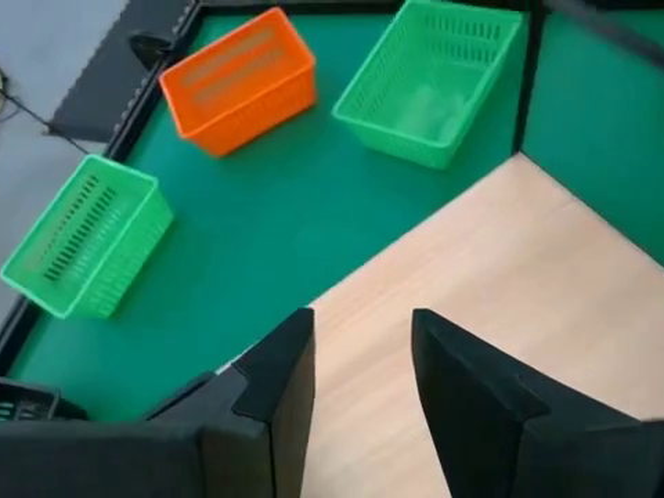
[request] depth of point (91, 136)
[reply] 1.848 m.
[request] Is it more than 0.4 m from the camera to point (338, 451)? Answer yes or no.
[reply] No.
[request] Can you tell if point (204, 201) is closer to the camera than point (58, 76)? Answer yes or no.
[reply] Yes.
[request] How far away from the viewer does point (580, 429) sit?
[reply] 0.048 m.
